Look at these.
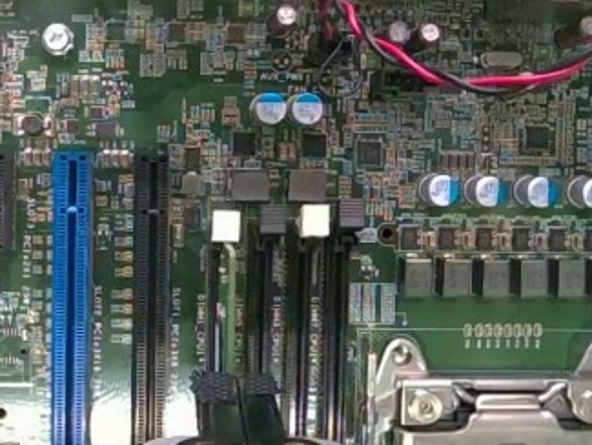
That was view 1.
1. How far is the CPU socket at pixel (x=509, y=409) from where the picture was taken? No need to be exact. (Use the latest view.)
Seen from the camera, the CPU socket at pixel (x=509, y=409) lies at a depth of 201 millimeters.
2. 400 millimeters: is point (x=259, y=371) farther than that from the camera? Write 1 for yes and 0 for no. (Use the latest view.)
0
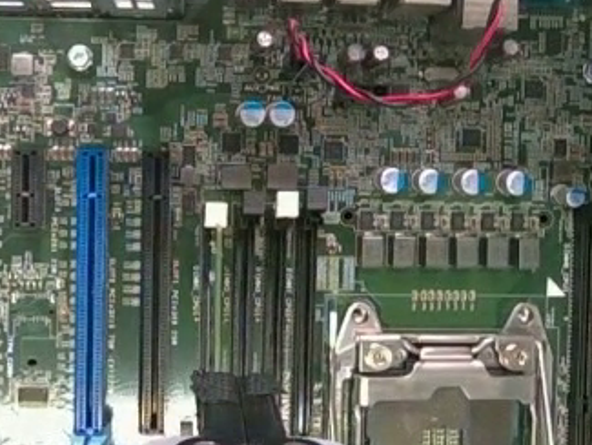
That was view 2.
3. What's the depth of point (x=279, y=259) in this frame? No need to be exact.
The estimated depth of point (x=279, y=259) from the camera is 237 millimeters.
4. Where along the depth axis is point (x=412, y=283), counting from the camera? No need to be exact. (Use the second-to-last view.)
The estimated depth of point (x=412, y=283) from the camera is 195 millimeters.
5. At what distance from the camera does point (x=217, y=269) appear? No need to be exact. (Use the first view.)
In camera coordinates, point (x=217, y=269) has a depth of 190 millimeters.
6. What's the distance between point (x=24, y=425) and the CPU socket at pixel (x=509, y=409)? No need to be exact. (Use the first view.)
Between point (x=24, y=425) and the CPU socket at pixel (x=509, y=409), the distance is 129 millimeters.
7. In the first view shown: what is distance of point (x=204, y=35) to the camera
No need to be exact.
The distance between the lens and point (x=204, y=35) is 185 millimeters.
